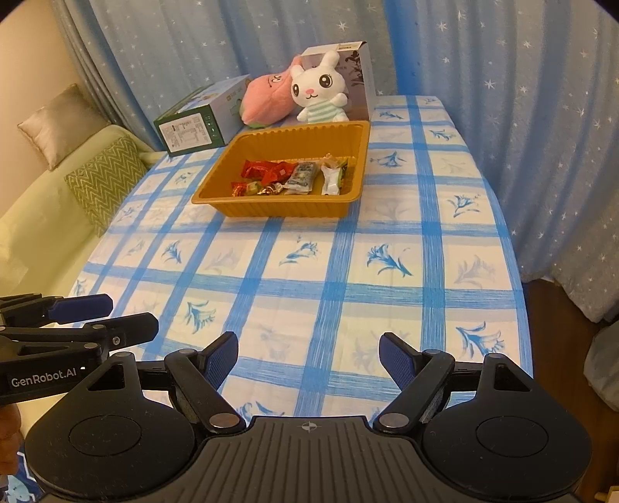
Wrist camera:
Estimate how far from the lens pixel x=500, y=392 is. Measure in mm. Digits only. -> 60
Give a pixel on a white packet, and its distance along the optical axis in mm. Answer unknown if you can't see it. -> x=331, y=180, 451mm
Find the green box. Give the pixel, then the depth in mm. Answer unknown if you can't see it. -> x=194, y=128, 646mm
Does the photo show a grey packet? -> yes
